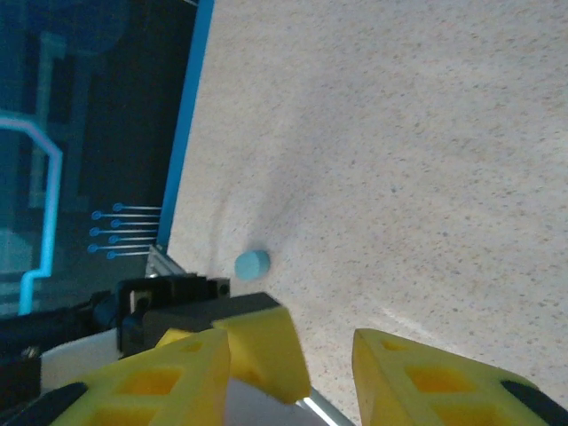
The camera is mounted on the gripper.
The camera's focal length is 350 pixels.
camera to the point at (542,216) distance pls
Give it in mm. 290 mm
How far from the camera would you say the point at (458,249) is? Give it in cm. 33.6 cm
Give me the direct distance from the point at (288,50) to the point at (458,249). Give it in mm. 358 mm
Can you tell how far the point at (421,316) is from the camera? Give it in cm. 36.1 cm
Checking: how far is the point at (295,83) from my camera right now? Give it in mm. 489 mm
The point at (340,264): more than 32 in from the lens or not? no
